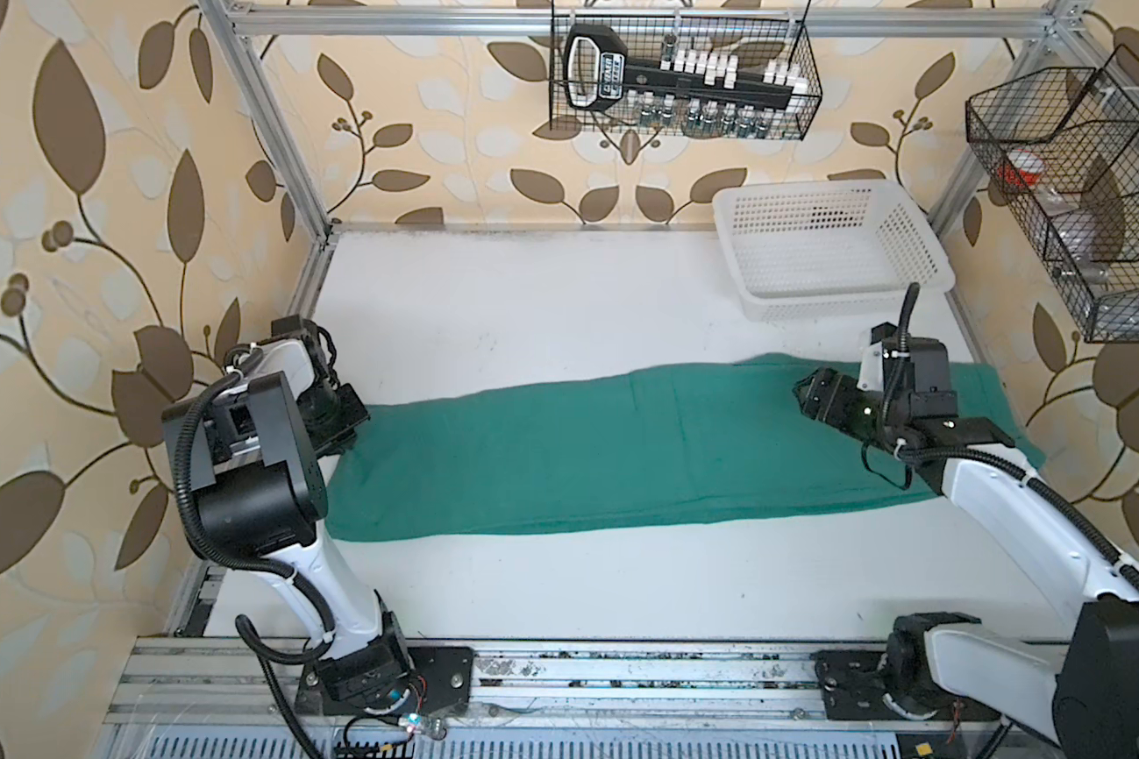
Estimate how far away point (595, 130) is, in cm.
112.0
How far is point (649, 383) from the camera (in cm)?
100.3
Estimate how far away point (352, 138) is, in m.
1.11
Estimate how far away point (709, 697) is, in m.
0.75
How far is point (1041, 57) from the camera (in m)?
0.96
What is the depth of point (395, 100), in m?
1.05
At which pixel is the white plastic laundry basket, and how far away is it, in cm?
(846, 247), 119.8 cm
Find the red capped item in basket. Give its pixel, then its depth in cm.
(1021, 163), 89.0 cm
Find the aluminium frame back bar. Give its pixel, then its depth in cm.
(247, 21), 92.7 cm
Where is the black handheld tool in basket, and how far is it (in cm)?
(600, 71), 86.1 cm
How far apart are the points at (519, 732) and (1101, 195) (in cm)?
96.6
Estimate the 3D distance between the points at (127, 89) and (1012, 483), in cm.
101.7
